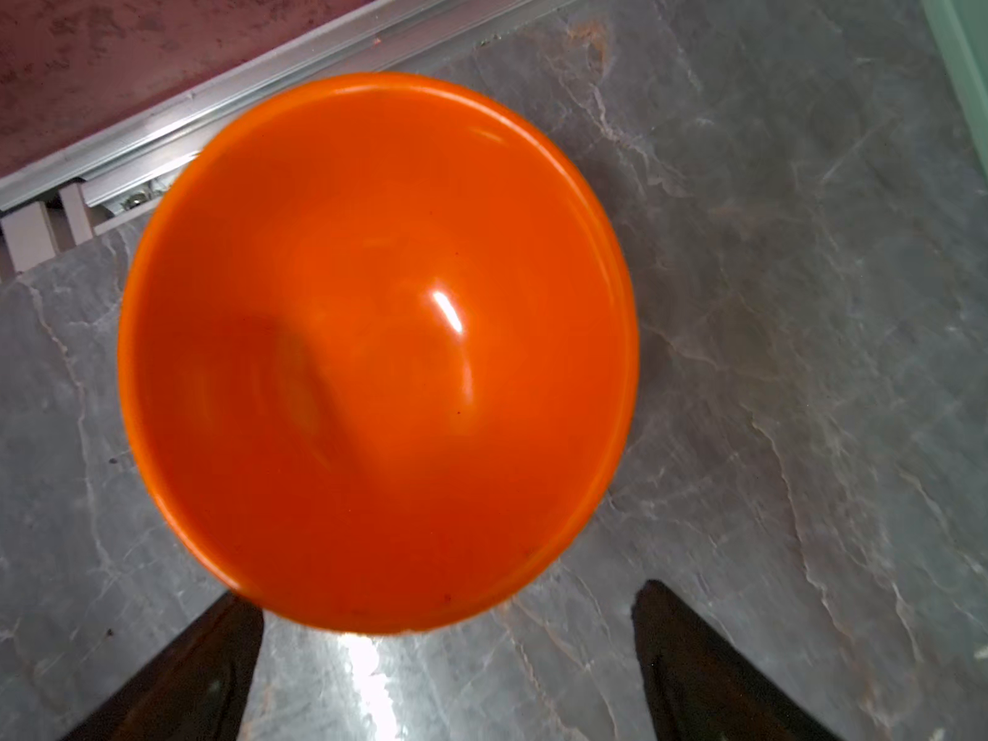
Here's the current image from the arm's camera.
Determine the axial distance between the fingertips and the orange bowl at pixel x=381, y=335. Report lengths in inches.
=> Around 2.4in to go.
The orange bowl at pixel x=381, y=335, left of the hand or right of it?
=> Left, as far as I can tell.
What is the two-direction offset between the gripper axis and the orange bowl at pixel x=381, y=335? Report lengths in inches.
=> Move the gripper 0.8in to the left and 1.4in up.
